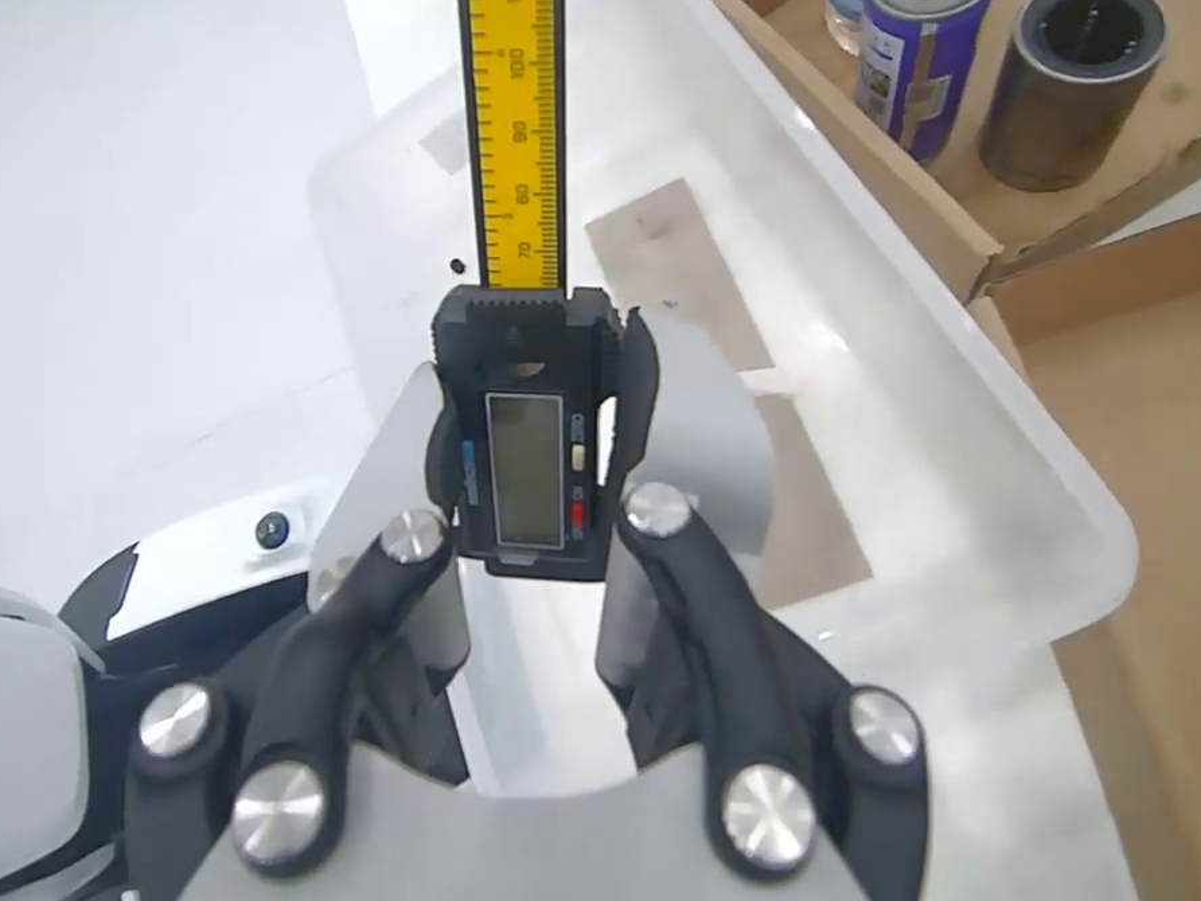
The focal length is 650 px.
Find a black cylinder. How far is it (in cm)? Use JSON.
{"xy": [1092, 39], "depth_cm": 23.6}
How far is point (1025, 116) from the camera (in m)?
0.241
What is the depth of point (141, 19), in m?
2.113
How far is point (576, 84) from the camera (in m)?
0.311
